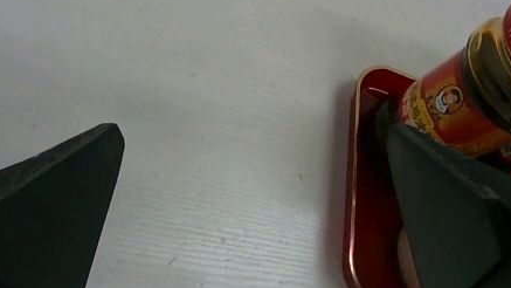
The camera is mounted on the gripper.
tool tip to the tray at (358, 206), distance please
Answer in cm. No need to be exact. Tell me briefly.
=> My estimate: 16 cm.
